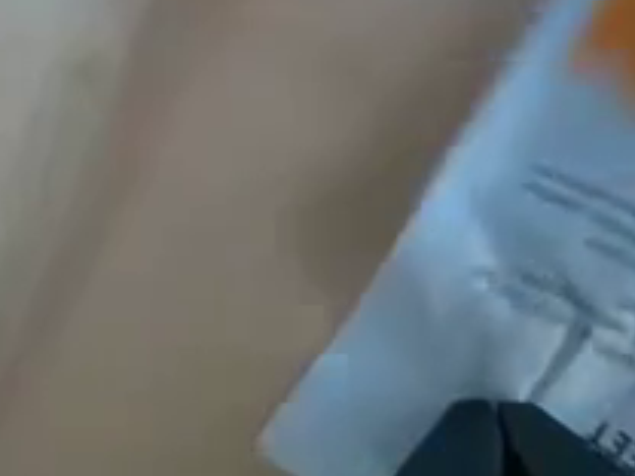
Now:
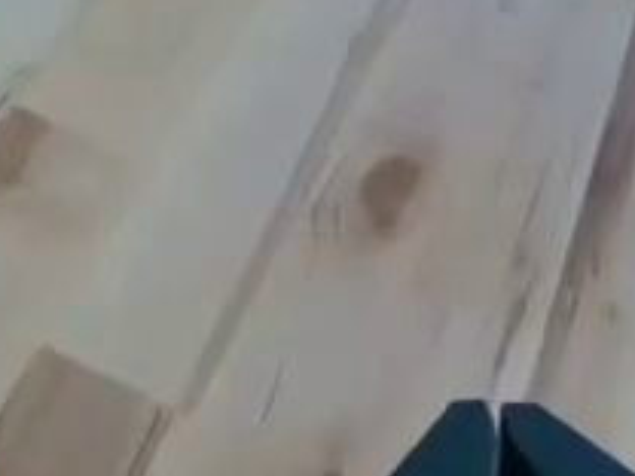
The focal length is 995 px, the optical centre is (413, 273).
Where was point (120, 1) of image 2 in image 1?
out of view
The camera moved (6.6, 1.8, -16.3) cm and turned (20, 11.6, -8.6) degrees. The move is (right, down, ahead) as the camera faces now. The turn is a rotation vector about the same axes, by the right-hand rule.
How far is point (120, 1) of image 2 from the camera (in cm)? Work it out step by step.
Same point in image 1: out of view, so can't triangulate
Depth by eye ≈ 32.0 cm
